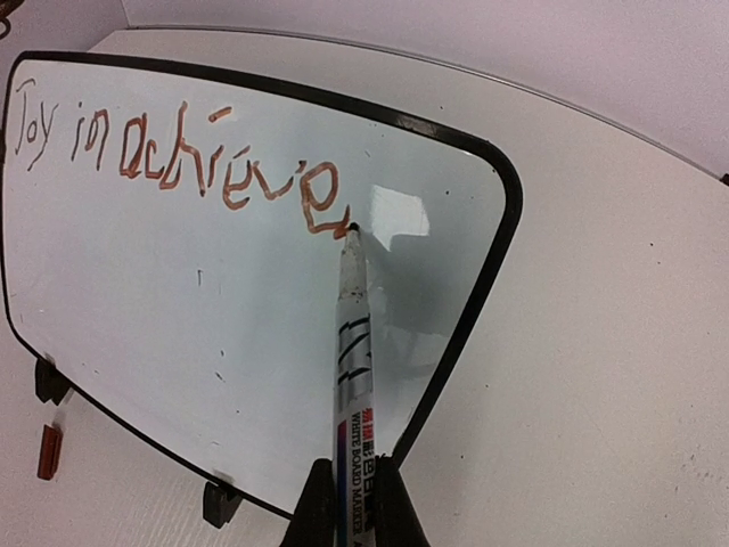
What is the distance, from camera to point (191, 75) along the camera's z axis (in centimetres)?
13.0

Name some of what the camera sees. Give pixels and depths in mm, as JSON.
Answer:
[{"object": "marker", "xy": [351, 341], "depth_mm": 104}]

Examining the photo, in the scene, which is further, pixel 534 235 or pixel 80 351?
pixel 534 235

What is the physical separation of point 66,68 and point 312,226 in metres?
0.163

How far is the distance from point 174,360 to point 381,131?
0.475ft

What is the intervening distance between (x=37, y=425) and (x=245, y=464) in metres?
0.196

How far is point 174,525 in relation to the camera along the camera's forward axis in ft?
0.657

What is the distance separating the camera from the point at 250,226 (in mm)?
142

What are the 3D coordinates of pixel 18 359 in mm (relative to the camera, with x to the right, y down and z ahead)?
(-292, 74, 246)

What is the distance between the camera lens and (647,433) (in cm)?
23.5

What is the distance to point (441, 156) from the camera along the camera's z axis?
115 millimetres

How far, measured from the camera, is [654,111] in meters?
0.414

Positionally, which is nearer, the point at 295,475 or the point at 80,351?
the point at 295,475

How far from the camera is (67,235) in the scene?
18.0 centimetres

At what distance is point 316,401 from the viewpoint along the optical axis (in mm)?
158

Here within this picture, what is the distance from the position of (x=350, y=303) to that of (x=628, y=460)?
271mm

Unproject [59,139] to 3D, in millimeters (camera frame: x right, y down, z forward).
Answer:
(-161, -73, 161)
